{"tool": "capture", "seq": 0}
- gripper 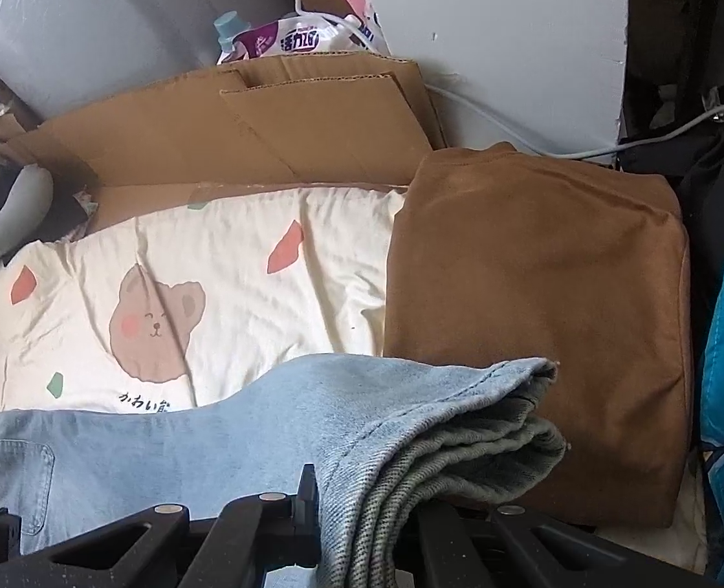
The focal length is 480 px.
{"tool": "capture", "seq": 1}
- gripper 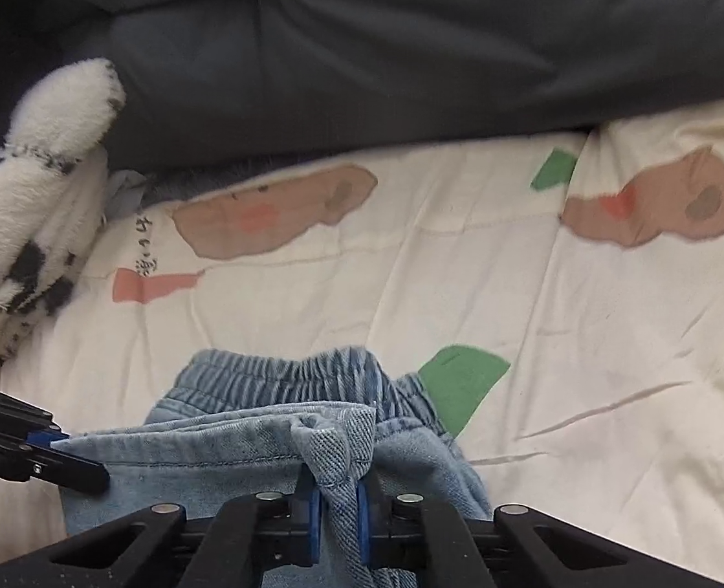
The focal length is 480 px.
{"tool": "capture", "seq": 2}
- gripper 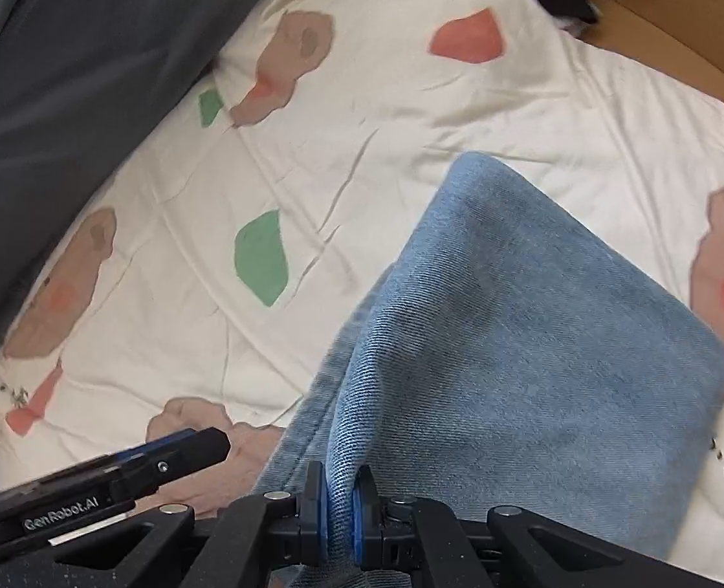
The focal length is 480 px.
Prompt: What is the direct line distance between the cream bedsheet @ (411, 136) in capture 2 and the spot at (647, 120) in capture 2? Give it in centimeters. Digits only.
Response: 23.0

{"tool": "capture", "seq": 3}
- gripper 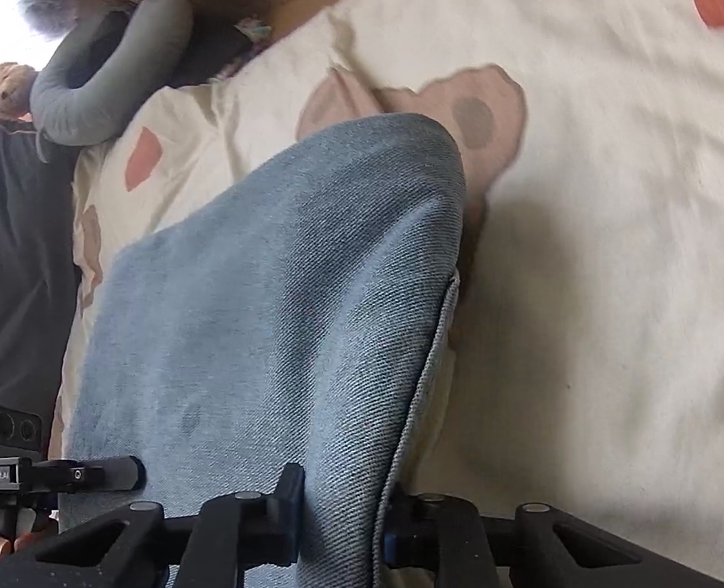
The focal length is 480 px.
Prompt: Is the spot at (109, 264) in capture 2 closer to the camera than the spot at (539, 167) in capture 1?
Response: no

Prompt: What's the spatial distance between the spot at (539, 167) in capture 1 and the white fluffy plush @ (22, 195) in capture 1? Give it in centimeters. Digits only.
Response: 46.2

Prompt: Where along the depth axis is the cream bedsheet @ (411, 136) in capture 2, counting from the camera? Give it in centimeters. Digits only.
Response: 40.7

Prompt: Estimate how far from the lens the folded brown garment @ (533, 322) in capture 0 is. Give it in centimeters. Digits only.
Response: 38.3

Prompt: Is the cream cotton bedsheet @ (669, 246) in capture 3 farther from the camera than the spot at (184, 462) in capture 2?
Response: no

